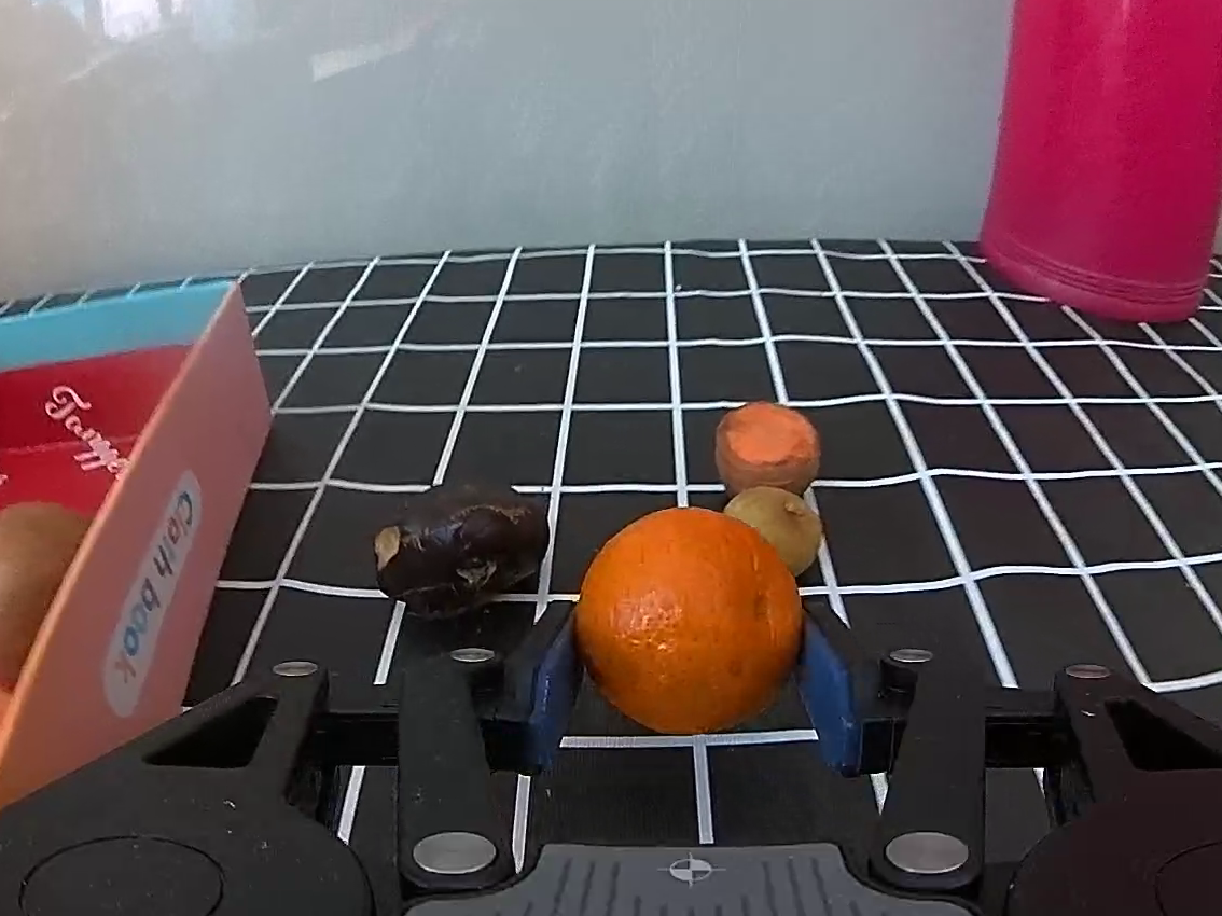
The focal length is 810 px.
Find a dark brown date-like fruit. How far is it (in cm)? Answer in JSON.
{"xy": [463, 561], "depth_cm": 18.3}
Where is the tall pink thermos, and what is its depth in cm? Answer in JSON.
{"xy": [1138, 4], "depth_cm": 28.9}
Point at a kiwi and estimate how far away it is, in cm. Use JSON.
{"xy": [9, 585], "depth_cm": 14.1}
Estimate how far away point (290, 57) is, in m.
0.376
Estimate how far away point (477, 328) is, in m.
0.340
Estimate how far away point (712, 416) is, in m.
0.284
